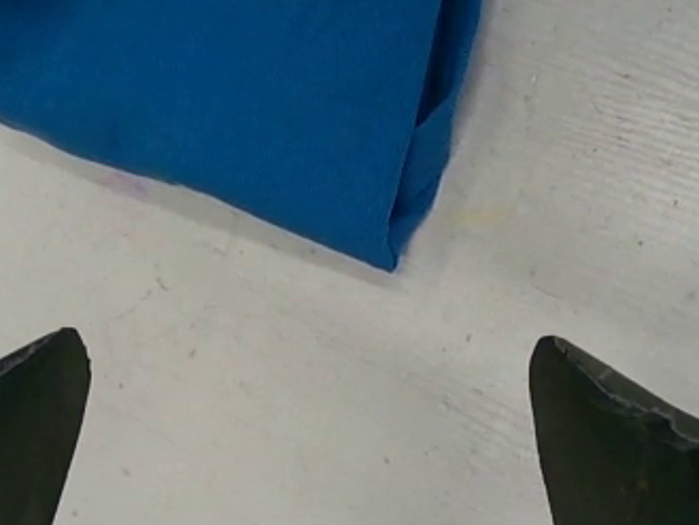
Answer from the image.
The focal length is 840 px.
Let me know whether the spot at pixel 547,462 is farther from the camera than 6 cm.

Yes

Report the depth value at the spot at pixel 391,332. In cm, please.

32.1 cm

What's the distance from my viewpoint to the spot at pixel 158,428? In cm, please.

36.5 cm

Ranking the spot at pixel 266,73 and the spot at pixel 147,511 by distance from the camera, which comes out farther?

The spot at pixel 147,511

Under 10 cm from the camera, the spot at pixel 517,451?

No

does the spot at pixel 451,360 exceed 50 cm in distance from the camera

No

